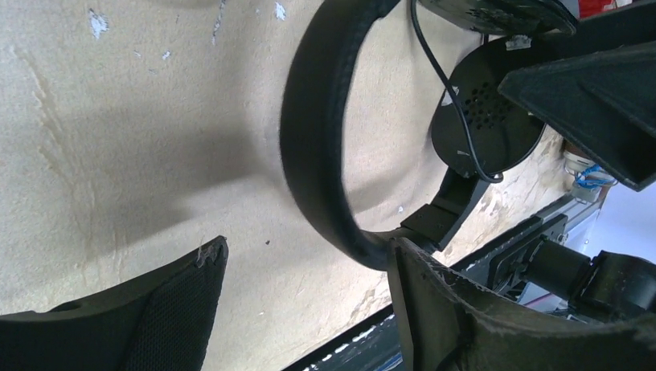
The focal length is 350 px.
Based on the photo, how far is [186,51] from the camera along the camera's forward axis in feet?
0.452

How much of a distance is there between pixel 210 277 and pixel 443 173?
213 millimetres

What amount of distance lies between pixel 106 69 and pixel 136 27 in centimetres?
1.9

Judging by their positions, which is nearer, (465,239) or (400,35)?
(400,35)

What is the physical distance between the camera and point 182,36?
0.442 ft

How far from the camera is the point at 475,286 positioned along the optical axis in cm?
9.4

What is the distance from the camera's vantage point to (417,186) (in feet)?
0.878

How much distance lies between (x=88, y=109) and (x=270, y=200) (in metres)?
0.092

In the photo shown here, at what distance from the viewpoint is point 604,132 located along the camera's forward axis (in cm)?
15.9

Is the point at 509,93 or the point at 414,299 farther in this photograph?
the point at 509,93

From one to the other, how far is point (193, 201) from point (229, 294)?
63 millimetres

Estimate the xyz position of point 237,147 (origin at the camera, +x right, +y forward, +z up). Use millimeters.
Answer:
(-43, 165, 18)

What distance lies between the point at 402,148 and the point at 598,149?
0.361 ft

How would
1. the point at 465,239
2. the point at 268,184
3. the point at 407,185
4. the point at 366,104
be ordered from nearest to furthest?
the point at 268,184 < the point at 366,104 < the point at 407,185 < the point at 465,239

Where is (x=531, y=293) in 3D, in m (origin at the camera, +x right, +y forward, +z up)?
(0.288, 0.480, -0.153)

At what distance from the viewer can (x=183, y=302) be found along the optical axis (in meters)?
0.102

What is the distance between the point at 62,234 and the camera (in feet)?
0.440

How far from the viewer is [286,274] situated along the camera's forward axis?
8.50 inches

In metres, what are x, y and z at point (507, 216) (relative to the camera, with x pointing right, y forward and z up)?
(0.211, 0.401, -0.036)

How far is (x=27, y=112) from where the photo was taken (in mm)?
116

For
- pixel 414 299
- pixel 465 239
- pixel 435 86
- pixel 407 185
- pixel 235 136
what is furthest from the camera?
pixel 465 239

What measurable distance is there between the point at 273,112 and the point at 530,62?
0.164 metres

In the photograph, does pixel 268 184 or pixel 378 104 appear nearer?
pixel 268 184
